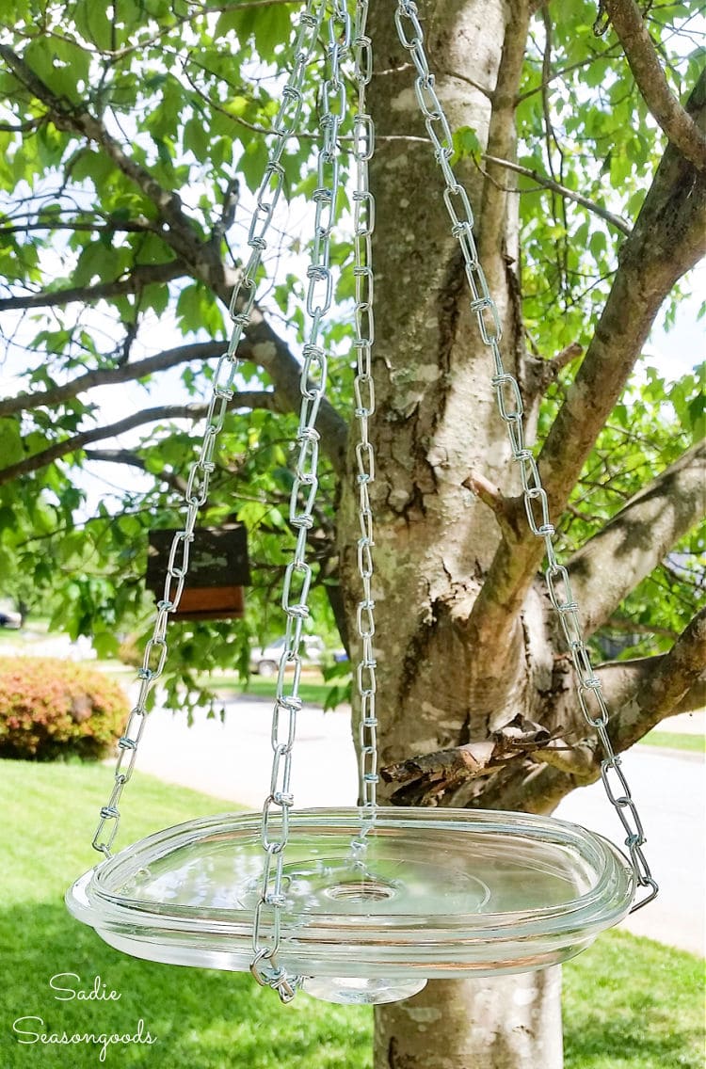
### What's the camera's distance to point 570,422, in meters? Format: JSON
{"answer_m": 0.683}

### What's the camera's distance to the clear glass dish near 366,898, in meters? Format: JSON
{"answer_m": 0.616}

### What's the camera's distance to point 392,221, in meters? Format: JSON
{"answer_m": 0.824}

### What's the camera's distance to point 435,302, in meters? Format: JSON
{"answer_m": 0.804}

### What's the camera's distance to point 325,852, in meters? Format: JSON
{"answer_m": 0.668}

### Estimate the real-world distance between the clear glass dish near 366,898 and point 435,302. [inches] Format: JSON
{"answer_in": 13.4}

